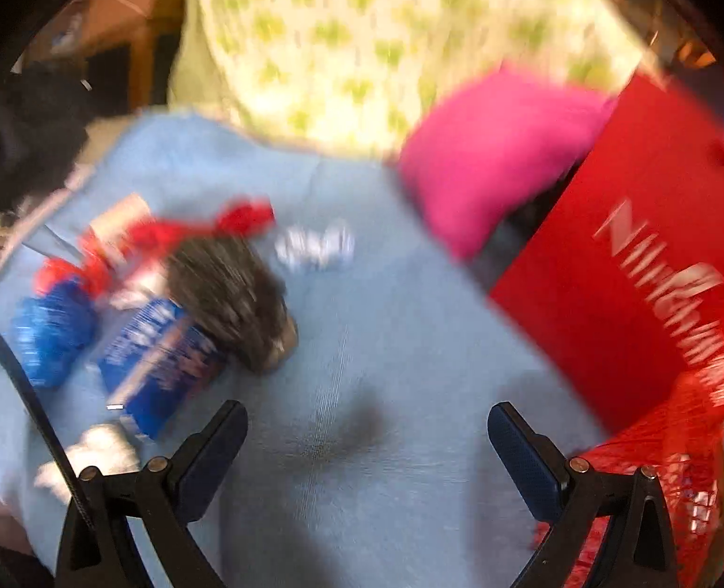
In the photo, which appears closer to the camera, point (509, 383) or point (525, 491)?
point (525, 491)

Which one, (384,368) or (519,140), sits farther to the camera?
(519,140)

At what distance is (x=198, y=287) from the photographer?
152 mm

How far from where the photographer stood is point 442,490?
0.477 feet

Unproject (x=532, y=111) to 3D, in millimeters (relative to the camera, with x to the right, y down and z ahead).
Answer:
(219, -244, 270)

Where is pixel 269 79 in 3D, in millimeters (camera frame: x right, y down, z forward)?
(-259, -612, 614)

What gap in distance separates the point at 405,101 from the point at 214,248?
78.5 cm

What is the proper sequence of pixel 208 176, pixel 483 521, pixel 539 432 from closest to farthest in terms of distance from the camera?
pixel 483 521 < pixel 539 432 < pixel 208 176

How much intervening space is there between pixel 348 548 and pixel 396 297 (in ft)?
0.690

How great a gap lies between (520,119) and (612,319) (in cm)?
26.8

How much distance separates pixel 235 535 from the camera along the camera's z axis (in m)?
0.100

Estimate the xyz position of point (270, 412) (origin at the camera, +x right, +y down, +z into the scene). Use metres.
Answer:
(-0.057, 0.072, 0.160)

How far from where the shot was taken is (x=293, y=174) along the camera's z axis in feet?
1.468

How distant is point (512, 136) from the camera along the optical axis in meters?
0.283

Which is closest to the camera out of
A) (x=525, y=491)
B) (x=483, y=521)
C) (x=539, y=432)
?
(x=525, y=491)

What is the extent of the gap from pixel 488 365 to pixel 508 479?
0.104 metres

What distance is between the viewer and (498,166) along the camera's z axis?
30.0cm

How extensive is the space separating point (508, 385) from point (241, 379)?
0.703ft

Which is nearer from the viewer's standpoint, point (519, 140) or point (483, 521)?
point (483, 521)

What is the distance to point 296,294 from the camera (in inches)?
9.35

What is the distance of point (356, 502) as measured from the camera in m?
0.132

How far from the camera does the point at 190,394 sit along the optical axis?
0.498ft

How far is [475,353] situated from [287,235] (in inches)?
7.82
